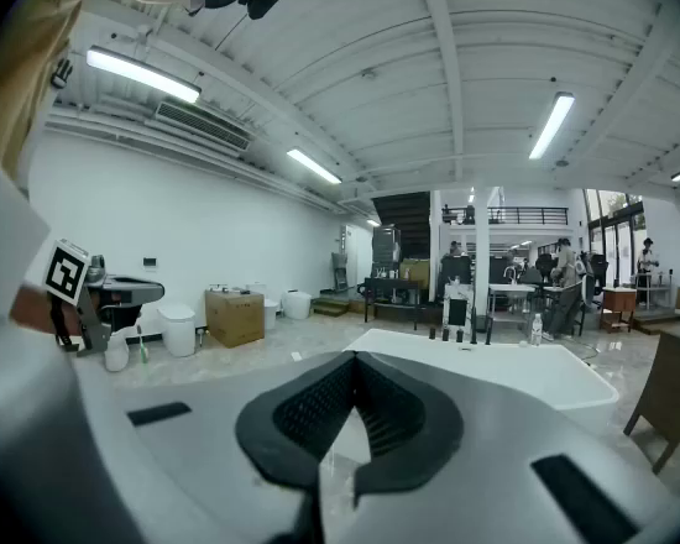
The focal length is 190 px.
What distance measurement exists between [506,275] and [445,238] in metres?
1.641

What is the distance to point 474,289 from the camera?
2.643 metres

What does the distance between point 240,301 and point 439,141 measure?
357.8 centimetres

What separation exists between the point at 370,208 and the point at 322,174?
2636mm

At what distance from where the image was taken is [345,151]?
2.716 meters

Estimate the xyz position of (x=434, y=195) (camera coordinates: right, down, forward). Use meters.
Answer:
(2.145, -1.744, 3.762)

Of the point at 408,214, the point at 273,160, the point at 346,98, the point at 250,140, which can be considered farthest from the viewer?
the point at 408,214

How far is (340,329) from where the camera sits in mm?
3174

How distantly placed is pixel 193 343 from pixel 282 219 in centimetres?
291.2

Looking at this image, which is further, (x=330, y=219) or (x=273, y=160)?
(x=330, y=219)

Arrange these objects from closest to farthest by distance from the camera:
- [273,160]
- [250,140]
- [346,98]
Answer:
1. [346,98]
2. [250,140]
3. [273,160]

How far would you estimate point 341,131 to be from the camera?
2256 mm

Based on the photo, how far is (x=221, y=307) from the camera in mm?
2267

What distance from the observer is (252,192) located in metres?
3.324

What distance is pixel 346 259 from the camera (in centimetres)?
592.7

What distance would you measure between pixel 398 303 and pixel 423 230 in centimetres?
216.0

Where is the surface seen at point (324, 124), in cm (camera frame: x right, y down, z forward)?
(-23.7, -197.5, 210.9)

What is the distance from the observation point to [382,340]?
1390 mm

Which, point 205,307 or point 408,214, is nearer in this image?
point 205,307

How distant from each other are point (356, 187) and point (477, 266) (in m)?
3.038

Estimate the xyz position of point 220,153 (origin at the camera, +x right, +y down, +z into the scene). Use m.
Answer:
(-1.825, -1.752, 2.290)

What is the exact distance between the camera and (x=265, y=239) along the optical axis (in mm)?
3617

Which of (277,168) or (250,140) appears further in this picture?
(277,168)
